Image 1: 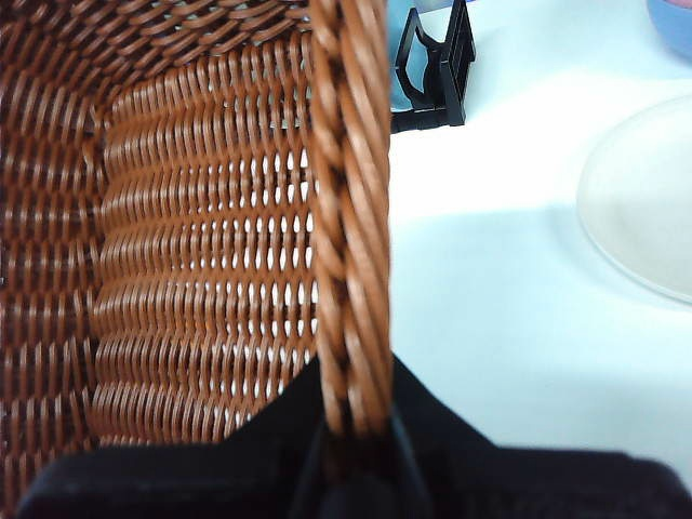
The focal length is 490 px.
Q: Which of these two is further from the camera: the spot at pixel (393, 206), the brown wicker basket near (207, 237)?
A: The spot at pixel (393, 206).
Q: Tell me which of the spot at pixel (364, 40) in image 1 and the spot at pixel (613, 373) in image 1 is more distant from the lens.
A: The spot at pixel (613, 373) in image 1.
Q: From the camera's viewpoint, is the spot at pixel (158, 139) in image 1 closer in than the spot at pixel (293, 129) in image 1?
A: No.
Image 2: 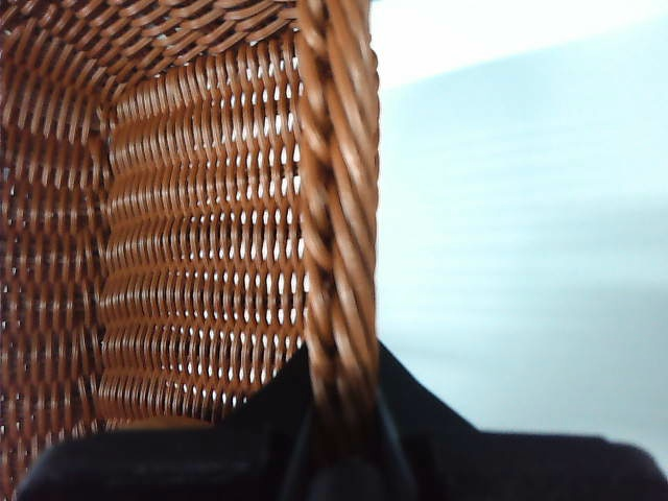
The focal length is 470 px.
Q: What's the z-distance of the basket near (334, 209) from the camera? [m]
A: 0.092 m.
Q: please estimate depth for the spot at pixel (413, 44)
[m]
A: 0.374 m.
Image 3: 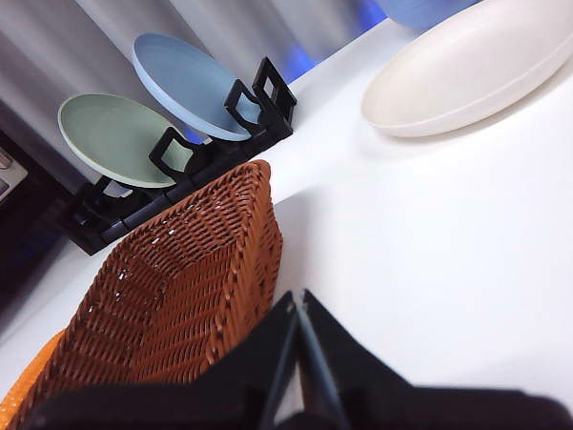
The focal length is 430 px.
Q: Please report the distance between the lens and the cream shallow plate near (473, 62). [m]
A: 0.419 m.
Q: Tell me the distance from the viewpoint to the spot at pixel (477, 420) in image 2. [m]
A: 0.255 m.
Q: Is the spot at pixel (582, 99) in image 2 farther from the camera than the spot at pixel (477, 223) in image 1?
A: No.
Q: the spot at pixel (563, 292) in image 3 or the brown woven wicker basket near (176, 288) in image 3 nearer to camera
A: The spot at pixel (563, 292) in image 3.
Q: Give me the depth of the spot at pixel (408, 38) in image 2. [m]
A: 0.379 m.
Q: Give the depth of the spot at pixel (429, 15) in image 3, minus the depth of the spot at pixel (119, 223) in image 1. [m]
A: 0.268 m.
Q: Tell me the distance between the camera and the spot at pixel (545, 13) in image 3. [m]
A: 0.379 m.
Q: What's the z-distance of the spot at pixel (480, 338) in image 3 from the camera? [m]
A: 0.213 m.
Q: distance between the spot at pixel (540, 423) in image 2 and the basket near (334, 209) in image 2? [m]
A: 0.202 m.
